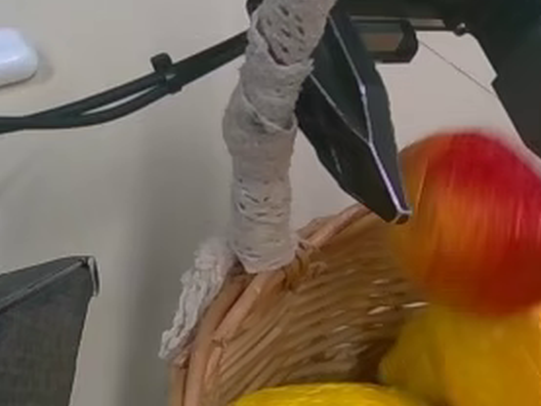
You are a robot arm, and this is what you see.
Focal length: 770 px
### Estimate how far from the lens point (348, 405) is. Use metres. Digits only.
0.201

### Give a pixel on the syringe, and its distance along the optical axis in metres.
Not visible

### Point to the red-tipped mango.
(504, 231)

